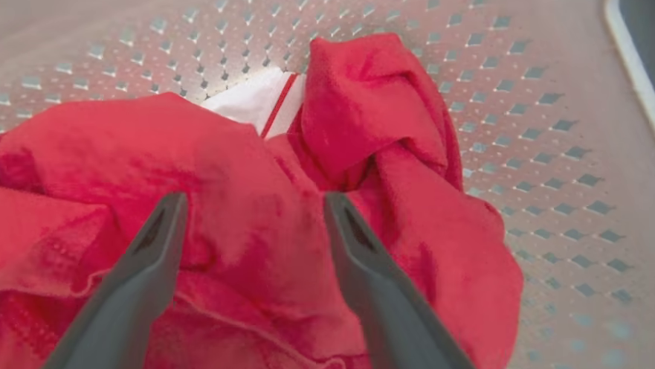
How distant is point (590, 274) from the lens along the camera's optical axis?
16.4cm

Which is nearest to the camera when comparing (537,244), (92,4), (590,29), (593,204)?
(92,4)

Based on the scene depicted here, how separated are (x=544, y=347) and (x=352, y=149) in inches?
4.95

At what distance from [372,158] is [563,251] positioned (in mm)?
91

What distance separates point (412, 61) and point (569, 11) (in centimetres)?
6.1

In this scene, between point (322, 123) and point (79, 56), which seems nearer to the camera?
point (79, 56)

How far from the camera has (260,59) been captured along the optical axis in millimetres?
179

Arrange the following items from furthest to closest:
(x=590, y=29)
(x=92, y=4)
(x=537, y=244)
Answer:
(x=537, y=244) → (x=590, y=29) → (x=92, y=4)

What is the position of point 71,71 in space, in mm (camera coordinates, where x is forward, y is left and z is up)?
(115, 91, 41)

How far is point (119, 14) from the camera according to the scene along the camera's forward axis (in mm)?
107

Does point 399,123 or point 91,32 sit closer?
point 91,32

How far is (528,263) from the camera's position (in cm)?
19.0

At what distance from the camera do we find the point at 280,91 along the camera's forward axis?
0.198 m

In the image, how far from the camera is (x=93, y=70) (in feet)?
0.399

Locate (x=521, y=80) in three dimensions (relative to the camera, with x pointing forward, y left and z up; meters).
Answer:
(0.157, -0.077, 0.042)

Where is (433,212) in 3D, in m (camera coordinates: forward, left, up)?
(0.149, -0.040, -0.011)

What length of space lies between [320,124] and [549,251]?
0.116 m

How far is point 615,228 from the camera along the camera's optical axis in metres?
0.151

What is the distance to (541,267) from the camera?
0.598 feet

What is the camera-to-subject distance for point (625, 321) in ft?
0.505

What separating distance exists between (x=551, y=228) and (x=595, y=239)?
0.67 inches

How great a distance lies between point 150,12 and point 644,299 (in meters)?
0.205

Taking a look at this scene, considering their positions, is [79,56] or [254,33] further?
[254,33]
